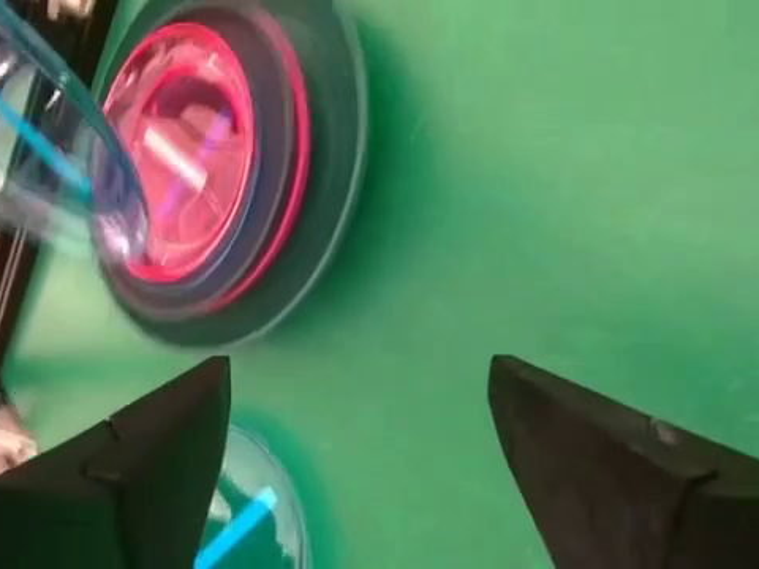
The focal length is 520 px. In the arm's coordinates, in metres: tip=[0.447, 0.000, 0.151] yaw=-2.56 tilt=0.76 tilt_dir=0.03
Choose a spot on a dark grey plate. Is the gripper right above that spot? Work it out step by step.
Dark grey plate: at (323, 174)
Where the gripper would land: (549, 332)
Offset right in the picture ~ -0.106 m
Offset up in the picture ~ 0.081 m
Picture right, in the arm's axes = (cos(yaw), sin(yaw)) = (cos(-2.56), sin(-2.56)) = (-0.836, -0.549)
Picture up, in the arm's axes = (-sin(yaw), cos(yaw)) = (0.549, -0.836)
Move = offset right * picture right + offset up * picture up = -0.106 * (-0.836, -0.549) + 0.081 * (0.549, -0.836) = (0.133, -0.010) m
Goal = tip + move = (0.447, 0.000) + (0.133, -0.010) = (0.580, -0.010) m
Distance to move = sqrt(0.133**2 + (-0.010)**2) = 0.133 m
Lined up (within 0.02 m)? 0.133 >= 0.02, so no
